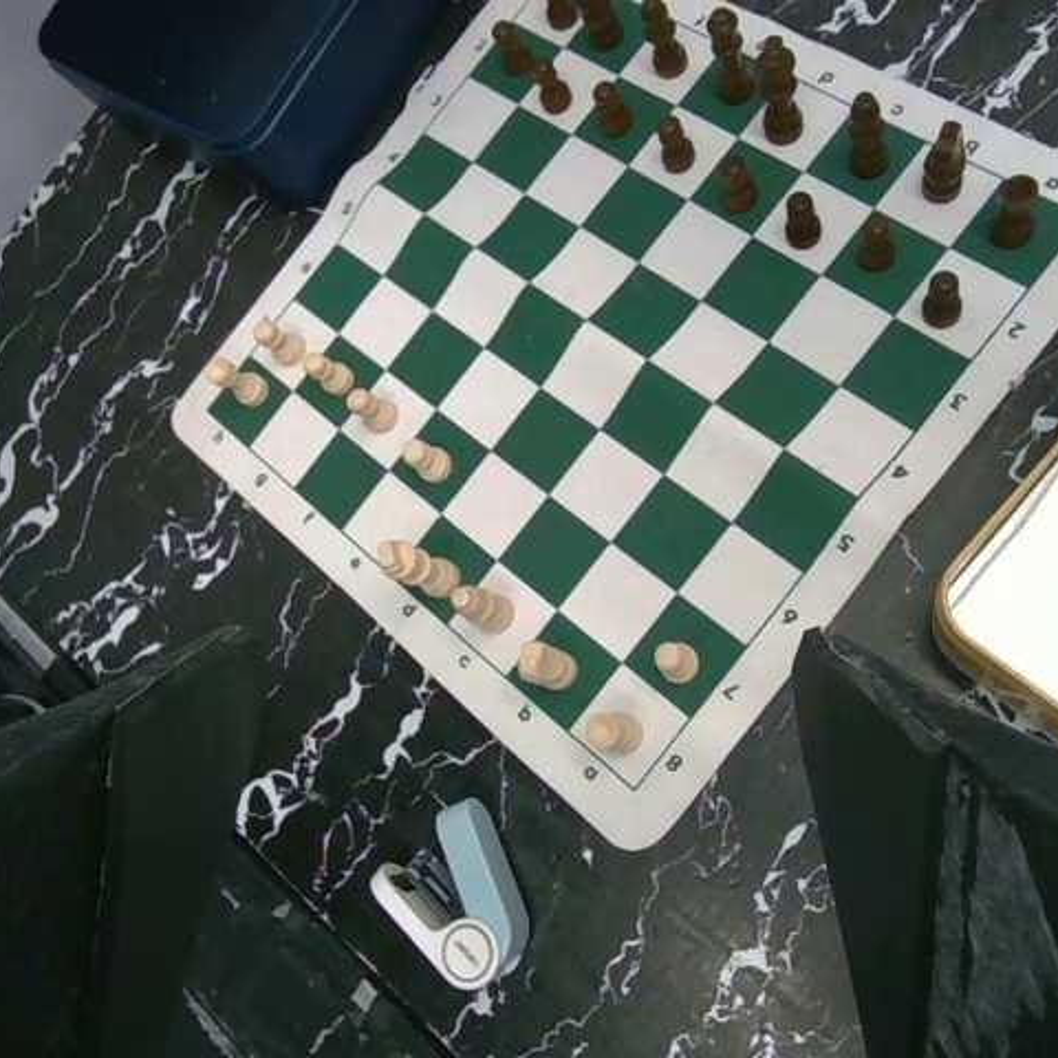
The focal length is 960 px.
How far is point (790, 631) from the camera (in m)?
0.380
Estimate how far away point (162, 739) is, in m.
0.112
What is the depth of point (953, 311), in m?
0.381
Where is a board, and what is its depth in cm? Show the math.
Position in the image: (697, 402)
Edges: (401, 643), (851, 61)
Size in pixels = √((851 − 401)² + (643 − 61)²) = 736 px
Physical size ≈ 33.2 cm
Distance = focal length × physical size / size in pixels = 960 × 33.2 / 736 = 43.3 cm
